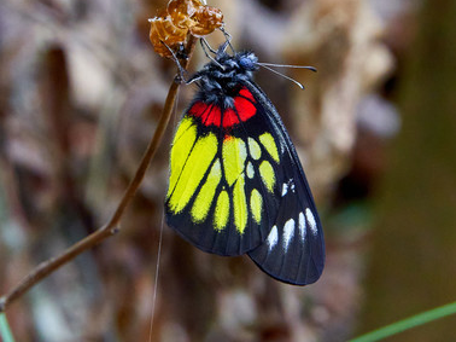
Where along the depth axis is the butterfly, counting from the camera? Reply in plain English.
Depth: 17.2 centimetres.
I'm wondering whether the butterfly is less wide than 5 centimetres. True or false?
True.
Depth to the dried seed pod, please. Reply in plain English.
I'd estimate 13.4 centimetres.
